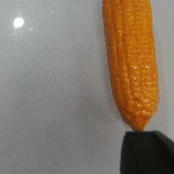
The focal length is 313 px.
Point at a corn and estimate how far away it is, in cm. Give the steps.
Position in the image: (131, 64)
Edges: (108, 58), (155, 53)
Apparent size = sqrt((155 - 108)**2 + (58 - 53)**2) = 47 px
True size ~ 3.9 cm
Distance = focal length * true size / apparent size = 313 * 3.9 / 47 = 26.0 cm
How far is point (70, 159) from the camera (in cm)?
27.9
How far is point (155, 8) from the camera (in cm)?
31.8
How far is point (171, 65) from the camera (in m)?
0.295
